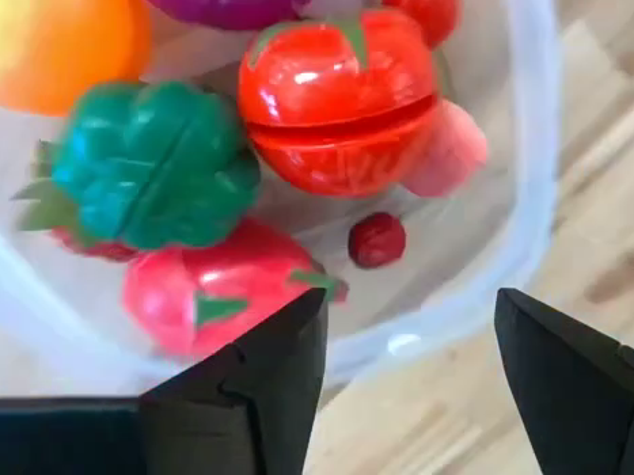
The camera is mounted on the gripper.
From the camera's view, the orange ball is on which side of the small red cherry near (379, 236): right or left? left
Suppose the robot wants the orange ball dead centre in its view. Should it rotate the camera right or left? left
